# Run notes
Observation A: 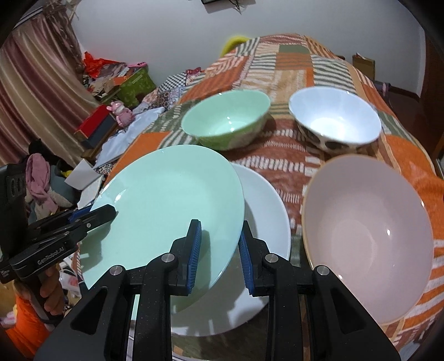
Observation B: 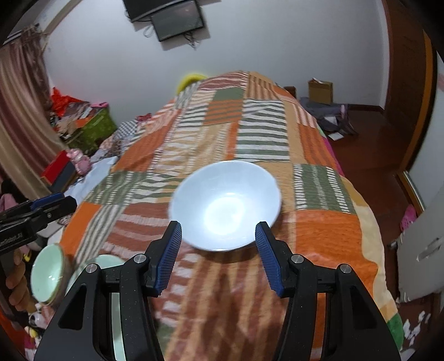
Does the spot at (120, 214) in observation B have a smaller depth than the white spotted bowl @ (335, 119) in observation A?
no

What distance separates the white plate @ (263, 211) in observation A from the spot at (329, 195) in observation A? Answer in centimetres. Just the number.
6.4

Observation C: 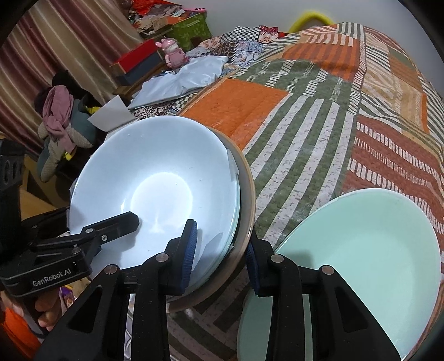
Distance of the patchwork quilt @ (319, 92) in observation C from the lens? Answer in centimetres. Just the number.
19.1

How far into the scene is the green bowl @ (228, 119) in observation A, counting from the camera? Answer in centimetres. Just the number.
30.0

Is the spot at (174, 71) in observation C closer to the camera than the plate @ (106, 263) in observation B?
no

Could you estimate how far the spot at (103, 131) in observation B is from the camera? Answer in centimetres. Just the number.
140.3

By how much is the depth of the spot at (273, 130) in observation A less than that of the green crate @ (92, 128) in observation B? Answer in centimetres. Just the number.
100.8

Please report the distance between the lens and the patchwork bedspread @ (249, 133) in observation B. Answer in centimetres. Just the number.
39.8

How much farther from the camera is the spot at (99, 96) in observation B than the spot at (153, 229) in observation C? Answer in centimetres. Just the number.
121.5

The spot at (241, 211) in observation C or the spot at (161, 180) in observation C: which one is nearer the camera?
spot at (241, 211) in observation C

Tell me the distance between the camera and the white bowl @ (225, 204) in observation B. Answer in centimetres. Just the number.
26.6

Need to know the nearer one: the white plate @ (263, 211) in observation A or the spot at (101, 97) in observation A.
white plate @ (263, 211) in observation A

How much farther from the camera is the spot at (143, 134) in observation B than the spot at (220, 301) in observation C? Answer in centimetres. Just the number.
50.8

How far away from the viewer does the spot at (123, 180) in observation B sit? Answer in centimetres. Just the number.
41.3

